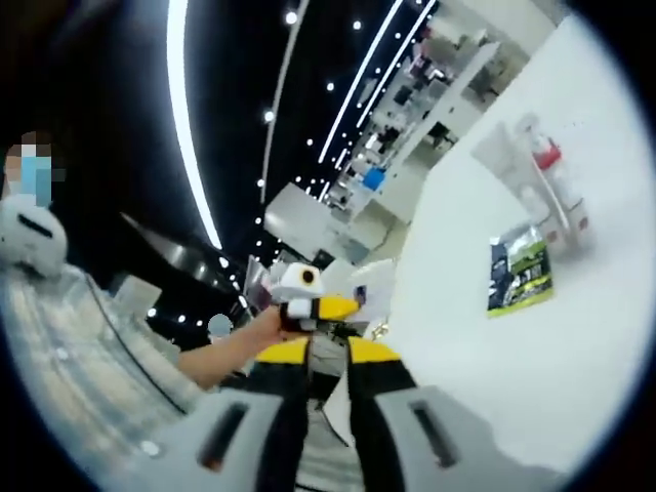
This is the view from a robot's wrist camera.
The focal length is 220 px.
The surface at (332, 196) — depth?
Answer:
218.2 in.
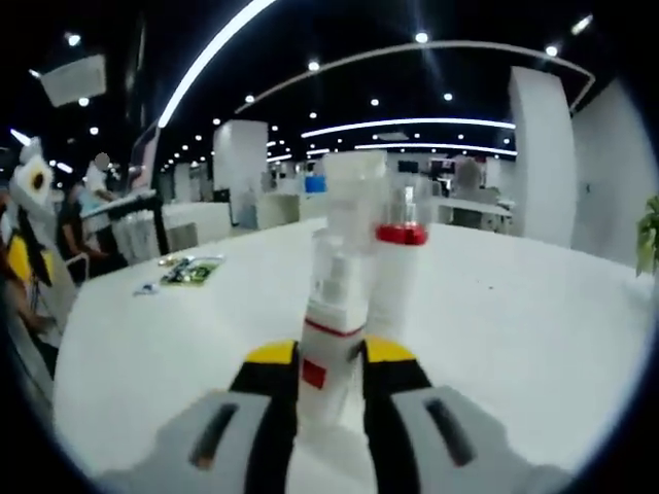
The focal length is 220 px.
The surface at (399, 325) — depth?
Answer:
6.2 in.
